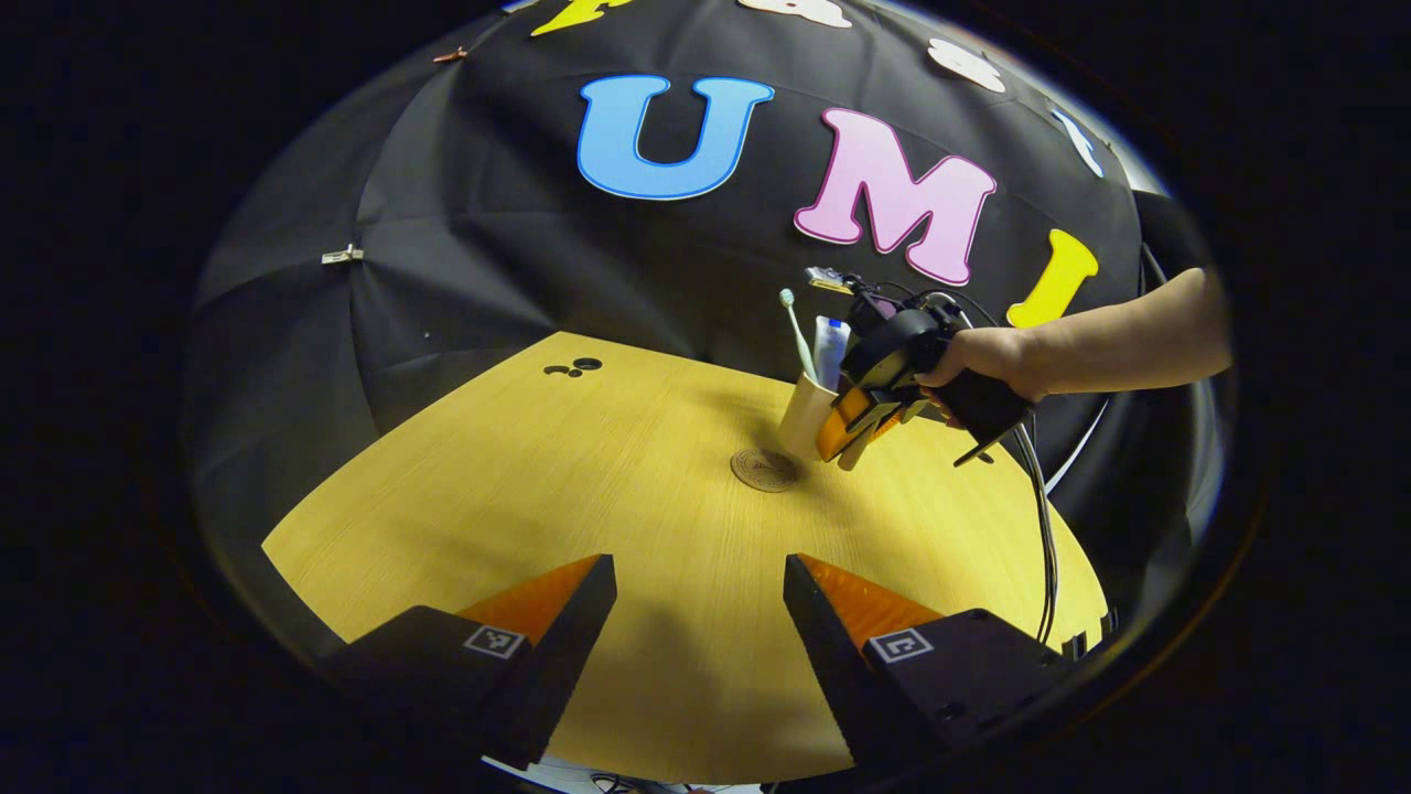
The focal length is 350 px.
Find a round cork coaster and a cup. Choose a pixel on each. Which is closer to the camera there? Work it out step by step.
Round cork coaster: pixel (764, 469), depth ≈ 43.9 cm
Cup: pixel (805, 417), depth ≈ 37.3 cm
Compare the depths: 37.3 < 43.9
Closer to the camera: cup
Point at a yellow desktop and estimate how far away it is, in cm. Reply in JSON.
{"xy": [616, 496], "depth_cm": 34.8}
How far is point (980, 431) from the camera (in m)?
0.209
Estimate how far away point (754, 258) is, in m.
0.548
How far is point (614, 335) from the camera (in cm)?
69.3
